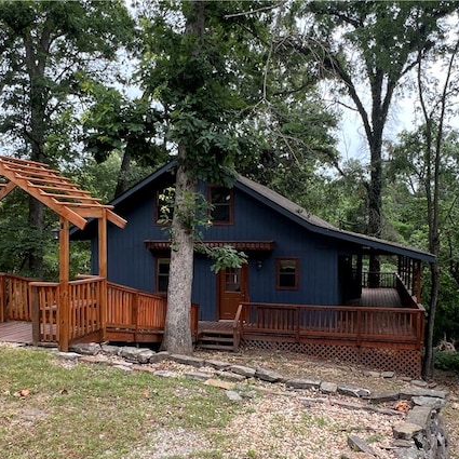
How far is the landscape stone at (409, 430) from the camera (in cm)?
488.3
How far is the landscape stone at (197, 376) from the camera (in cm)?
664.8
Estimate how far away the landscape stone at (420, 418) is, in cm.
545.5
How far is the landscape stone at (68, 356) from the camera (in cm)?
698.8
